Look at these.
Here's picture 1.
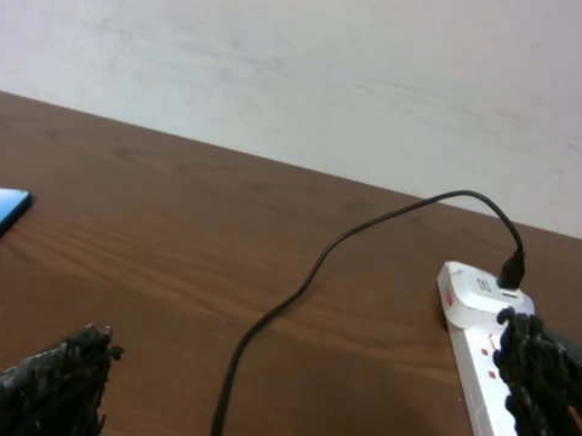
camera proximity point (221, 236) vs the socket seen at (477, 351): the socket seen at (477, 351)
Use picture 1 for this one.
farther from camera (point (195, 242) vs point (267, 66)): point (267, 66)
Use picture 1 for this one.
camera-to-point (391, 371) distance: 0.31 metres
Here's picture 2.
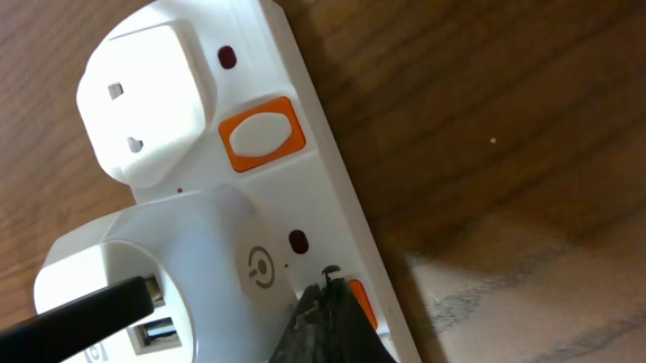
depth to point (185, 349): 0.08 metres
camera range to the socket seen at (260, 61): 0.10 metres
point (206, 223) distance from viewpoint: 0.08 metres
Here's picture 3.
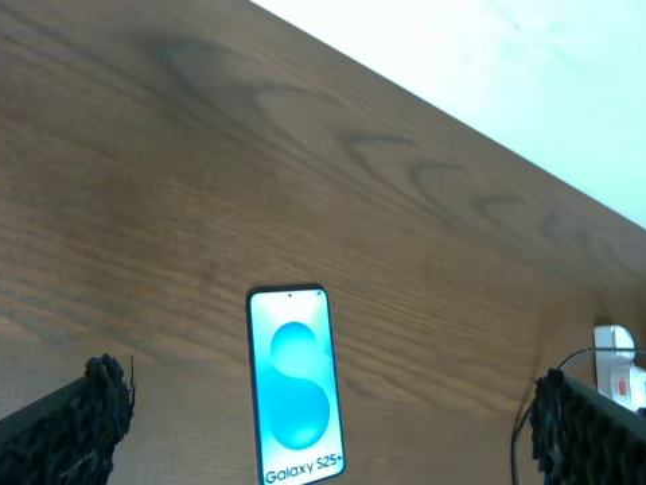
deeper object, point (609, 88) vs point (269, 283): point (609, 88)
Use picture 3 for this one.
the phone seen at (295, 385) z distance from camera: 0.36 metres
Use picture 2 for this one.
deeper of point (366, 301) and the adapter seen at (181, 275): point (366, 301)
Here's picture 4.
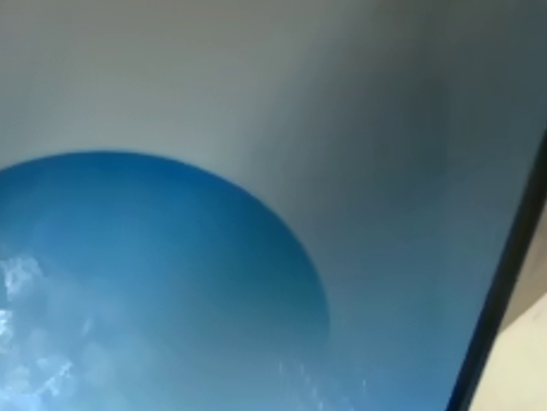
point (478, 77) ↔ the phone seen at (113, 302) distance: 0.04 metres
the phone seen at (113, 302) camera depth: 0.07 metres
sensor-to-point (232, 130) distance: 0.07 metres
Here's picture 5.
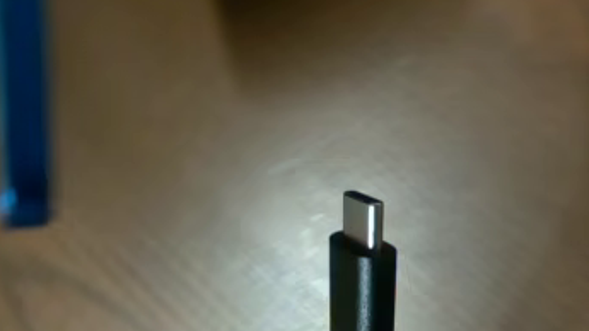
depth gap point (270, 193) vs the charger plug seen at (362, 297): 0.12 metres
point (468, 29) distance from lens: 0.17 metres
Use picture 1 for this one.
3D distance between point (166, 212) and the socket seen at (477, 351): 0.34 metres
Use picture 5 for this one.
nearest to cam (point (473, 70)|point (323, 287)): point (473, 70)
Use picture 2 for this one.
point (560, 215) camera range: 0.10 metres
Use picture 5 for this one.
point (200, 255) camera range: 0.22 metres
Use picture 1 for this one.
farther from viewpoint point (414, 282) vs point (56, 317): point (414, 282)
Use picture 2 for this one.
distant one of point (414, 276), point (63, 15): point (63, 15)
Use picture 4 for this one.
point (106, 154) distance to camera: 0.07 metres
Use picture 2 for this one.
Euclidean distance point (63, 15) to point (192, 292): 0.15 metres
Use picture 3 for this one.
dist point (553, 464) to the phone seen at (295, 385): 0.29 metres
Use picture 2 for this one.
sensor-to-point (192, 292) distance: 0.07 metres
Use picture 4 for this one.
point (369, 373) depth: 0.08 metres
